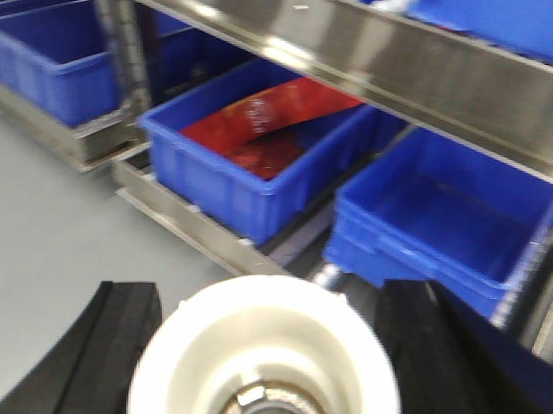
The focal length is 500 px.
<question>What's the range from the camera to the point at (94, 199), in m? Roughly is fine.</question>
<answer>1.10 m, roughly.</answer>
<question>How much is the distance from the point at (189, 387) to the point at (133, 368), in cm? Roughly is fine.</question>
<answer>It's about 1 cm.</answer>
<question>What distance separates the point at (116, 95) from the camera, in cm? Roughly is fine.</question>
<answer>It's roughly 131 cm from the lens.</answer>
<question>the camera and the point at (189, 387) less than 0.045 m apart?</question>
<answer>No.</answer>
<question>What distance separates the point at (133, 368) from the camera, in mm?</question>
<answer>92 mm or so.</answer>
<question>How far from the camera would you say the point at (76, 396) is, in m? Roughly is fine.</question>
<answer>It's roughly 0.08 m from the lens.</answer>
